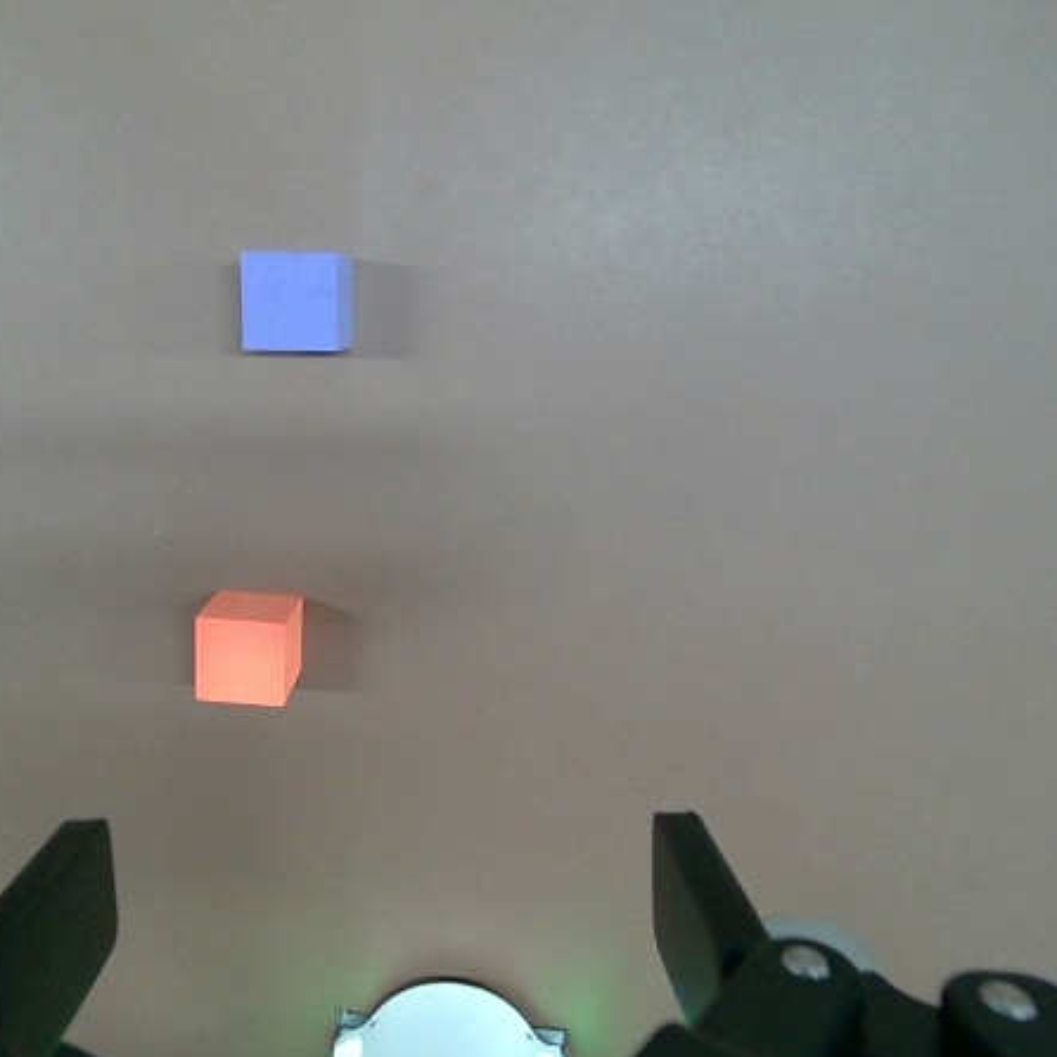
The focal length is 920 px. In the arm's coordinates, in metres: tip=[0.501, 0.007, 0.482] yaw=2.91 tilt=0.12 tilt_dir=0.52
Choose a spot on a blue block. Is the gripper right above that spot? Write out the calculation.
Blue block: at (299, 292)
Spot straight below the gripper: (483, 445)
Gap right in the image ≈ -0.111 m
Gap up in the image ≈ 0.103 m
Image right, in the arm's axes = (cos(yaw), sin(yaw)) = (cos(2.91), sin(2.91)) = (-0.973, 0.230)
Image up, in the arm's axes = (-sin(yaw), cos(yaw)) = (-0.230, -0.973)
Move = gap right * image right + gap up * image up = -0.111 * (-0.973, 0.230) + 0.103 * (-0.230, -0.973) = (0.084, -0.126) m
Target = tip + move = (0.501, 0.007) + (0.084, -0.126) = (0.585, -0.119) m
Length of the move = sqrt(0.084^2 + (-0.126)^2) = 0.151 m
Lined up (within 0.02 m)? 0.151 >= 0.02, so no
